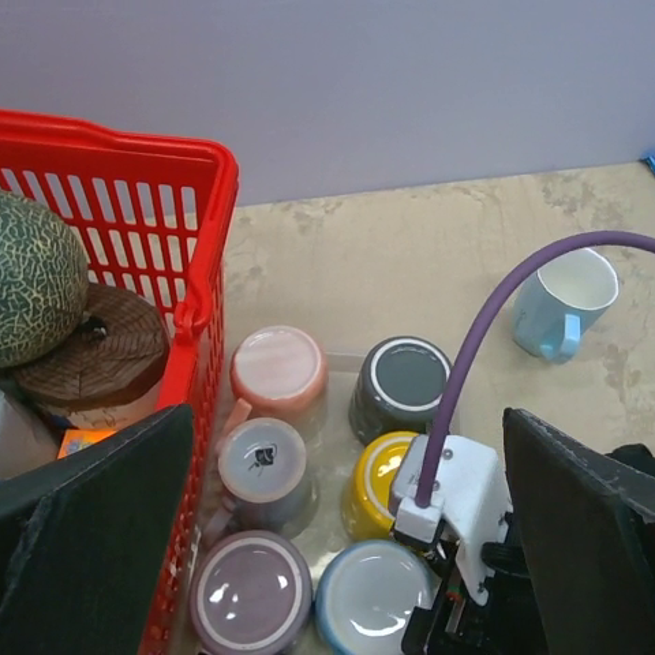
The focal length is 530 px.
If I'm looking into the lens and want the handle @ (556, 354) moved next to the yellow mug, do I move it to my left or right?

right

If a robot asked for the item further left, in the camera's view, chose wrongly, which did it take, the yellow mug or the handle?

the handle

